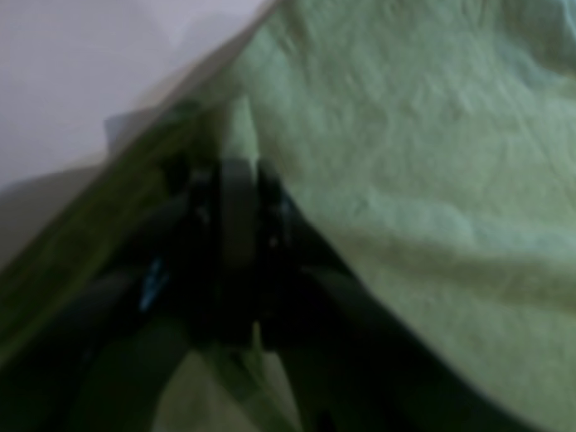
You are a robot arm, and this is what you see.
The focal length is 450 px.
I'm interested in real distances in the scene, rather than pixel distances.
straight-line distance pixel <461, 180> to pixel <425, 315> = 6.2 cm
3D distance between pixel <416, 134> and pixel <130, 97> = 11.7 cm
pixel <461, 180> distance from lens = 20.9 cm
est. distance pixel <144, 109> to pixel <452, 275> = 14.3 cm
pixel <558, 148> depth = 26.5 cm
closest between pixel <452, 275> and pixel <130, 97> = pixel <130, 97>
